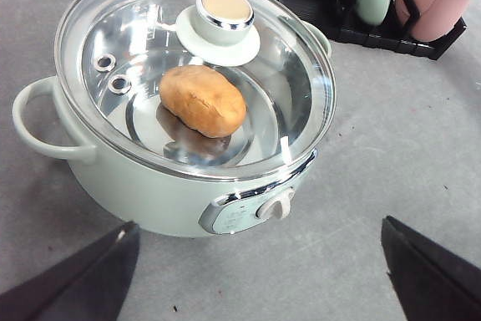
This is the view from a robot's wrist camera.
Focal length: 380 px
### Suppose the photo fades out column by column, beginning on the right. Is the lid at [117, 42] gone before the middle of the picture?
No

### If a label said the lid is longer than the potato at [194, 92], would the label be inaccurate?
No

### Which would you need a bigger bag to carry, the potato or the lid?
The lid

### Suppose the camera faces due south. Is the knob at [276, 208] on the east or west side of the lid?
West

